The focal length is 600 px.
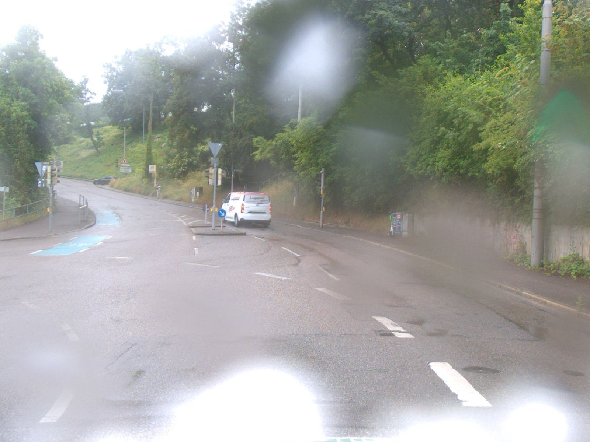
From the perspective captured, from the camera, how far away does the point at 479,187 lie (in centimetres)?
2032

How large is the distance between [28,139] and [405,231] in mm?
22058

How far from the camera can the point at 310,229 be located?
112 ft

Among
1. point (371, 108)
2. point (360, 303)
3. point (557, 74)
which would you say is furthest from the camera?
point (371, 108)

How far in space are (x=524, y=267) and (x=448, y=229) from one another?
317 inches

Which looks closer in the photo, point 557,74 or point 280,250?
point 557,74

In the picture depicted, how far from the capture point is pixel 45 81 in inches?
1448

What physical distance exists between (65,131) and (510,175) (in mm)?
29641

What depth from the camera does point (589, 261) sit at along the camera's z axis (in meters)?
13.8

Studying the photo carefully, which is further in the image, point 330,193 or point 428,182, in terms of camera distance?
point 330,193

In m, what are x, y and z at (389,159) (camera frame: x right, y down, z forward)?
(4.16, -2.58, 25.91)

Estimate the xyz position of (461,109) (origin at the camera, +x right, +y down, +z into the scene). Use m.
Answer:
(5.40, -3.46, 19.08)

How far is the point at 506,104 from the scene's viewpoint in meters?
17.7

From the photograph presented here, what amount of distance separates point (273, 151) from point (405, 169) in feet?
56.7

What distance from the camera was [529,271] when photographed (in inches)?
581

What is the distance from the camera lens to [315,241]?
1023 inches

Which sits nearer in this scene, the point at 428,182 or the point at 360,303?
the point at 360,303

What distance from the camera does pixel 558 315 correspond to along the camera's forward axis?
961 cm

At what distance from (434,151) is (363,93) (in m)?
10.7

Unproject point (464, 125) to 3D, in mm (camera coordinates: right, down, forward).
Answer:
(5517, -2959, 19158)

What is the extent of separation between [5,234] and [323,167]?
17710mm

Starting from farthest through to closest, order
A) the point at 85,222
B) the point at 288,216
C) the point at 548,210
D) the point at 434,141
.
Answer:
1. the point at 288,216
2. the point at 85,222
3. the point at 434,141
4. the point at 548,210

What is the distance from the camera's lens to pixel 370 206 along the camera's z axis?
33.9m
